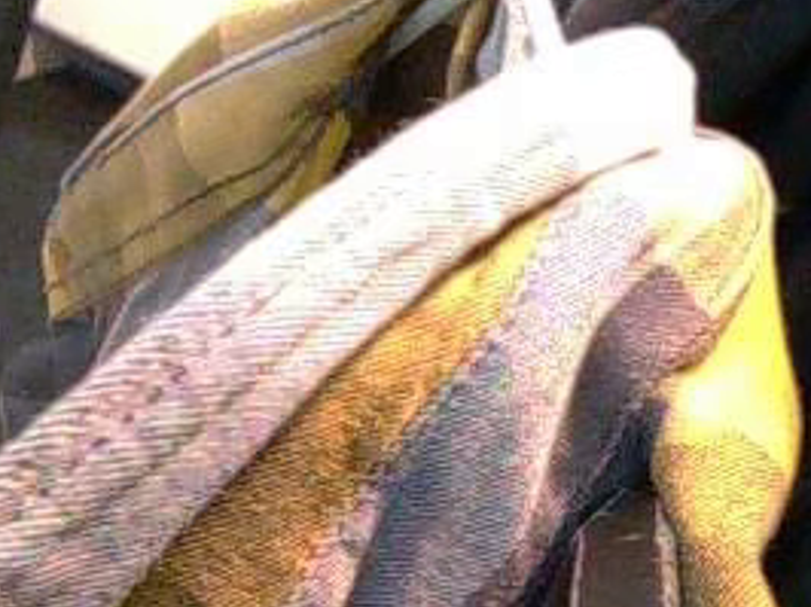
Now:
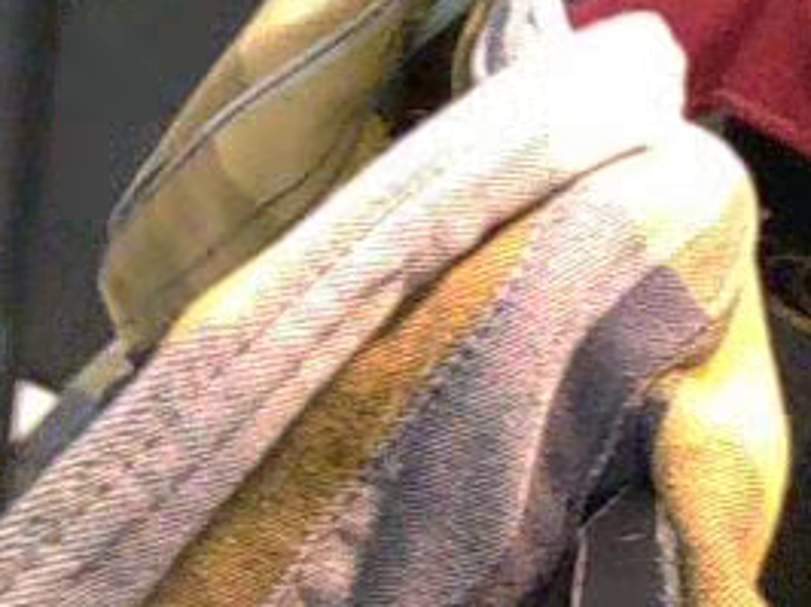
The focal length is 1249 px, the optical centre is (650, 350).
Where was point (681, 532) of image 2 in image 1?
moved
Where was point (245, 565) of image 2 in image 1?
moved
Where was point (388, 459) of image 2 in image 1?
moved
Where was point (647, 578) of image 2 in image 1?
on the gripper
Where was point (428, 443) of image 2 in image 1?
moved
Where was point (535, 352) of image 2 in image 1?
moved
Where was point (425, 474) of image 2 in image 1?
moved
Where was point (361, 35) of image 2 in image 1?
moved
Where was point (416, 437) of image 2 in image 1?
moved
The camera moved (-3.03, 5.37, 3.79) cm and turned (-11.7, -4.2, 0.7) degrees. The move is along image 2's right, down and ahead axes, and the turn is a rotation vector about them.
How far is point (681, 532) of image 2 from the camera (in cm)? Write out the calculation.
In image 1: it moved, so can't triangulate
Depth ≈ 9.4 cm
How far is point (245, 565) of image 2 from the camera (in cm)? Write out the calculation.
In image 1: it moved, so can't triangulate
Depth ≈ 8.9 cm
